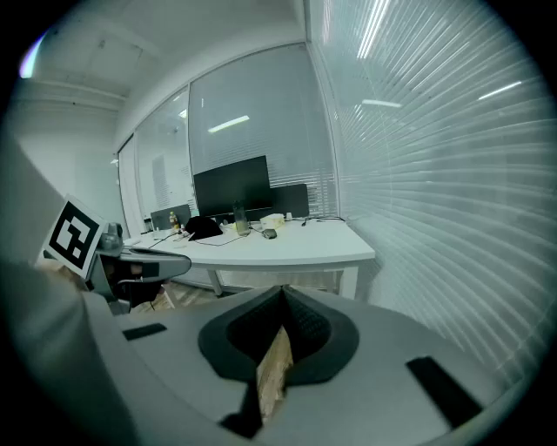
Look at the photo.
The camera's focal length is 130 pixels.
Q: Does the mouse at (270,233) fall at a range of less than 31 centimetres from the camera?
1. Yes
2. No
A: 2
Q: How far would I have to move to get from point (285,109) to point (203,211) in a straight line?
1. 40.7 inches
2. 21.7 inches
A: 1
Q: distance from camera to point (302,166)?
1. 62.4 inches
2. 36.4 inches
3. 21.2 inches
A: 2
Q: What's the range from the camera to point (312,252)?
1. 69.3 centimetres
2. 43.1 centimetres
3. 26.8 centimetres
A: 2
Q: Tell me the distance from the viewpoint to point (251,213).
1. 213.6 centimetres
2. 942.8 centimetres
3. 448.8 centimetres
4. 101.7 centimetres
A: 4
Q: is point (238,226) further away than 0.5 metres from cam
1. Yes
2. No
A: 1
